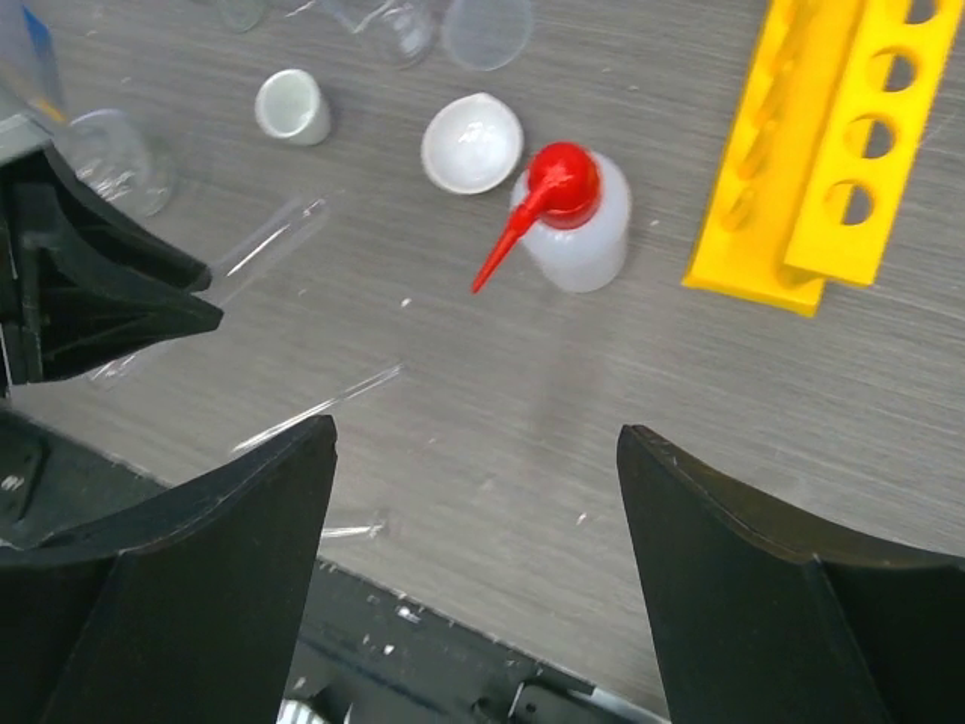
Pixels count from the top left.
(1) Determine the 3D coordinates of the red-capped squeeze bottle in the camera frame, defined as x right, y up, z backward, and express them in centimeters.
Solution: [3.6, 6.8, -24.8]
